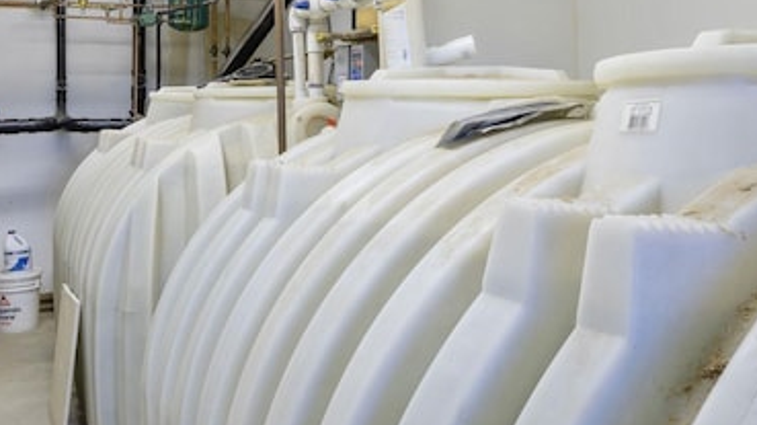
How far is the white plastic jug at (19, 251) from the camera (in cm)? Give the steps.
Endpoints: (16, 230), (16, 272)
Physical size ≈ 28.4 cm
Size in pixels = 272 - 230 = 42 px
Focal length ≈ 880 px
Distance from the camera = focal length · physical size / size in pixels = 880 · 28.4 / 42 = 595.0 cm
